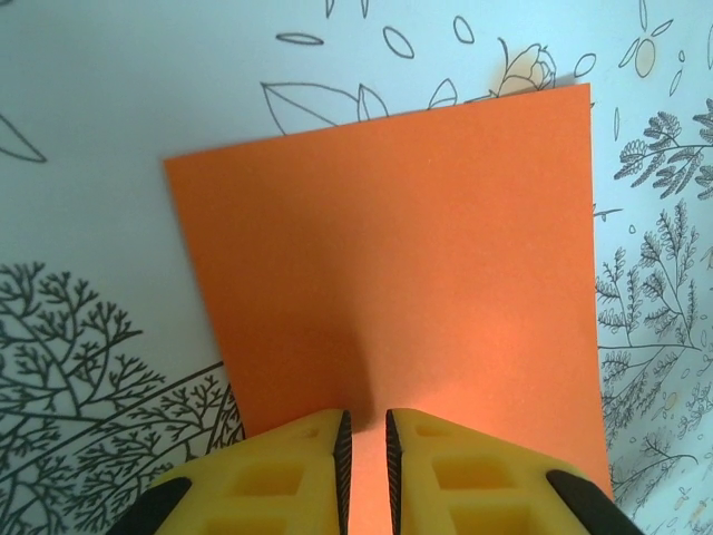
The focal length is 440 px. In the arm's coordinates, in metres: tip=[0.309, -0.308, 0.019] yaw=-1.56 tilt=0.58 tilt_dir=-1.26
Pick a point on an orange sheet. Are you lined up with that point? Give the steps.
Orange sheet: at (397, 261)
Going straight down, the gripper lands at: (365, 424)
Error right in the picture ≈ 0.007 m
Error up in the picture ≈ 0.036 m
Picture right, in the arm's axes = (cos(yaw), sin(yaw)) = (cos(-1.56), sin(-1.56)) = (0.011, -1.000)
Picture up, in the arm's axes = (-sin(yaw), cos(yaw)) = (1.000, 0.011)
Move = error right × picture right + error up × picture up = 0.007 × (0.011, -1.000) + 0.036 × (1.000, 0.011) = (0.036, -0.007) m
New position = tip + move = (0.309, -0.308) + (0.036, -0.007) = (0.345, -0.315) m
Distance to move = √(0.036² + (-0.007)²) = 0.037 m
Lined up (within 0.02 m)? 0.037 ≥ 0.02, so no
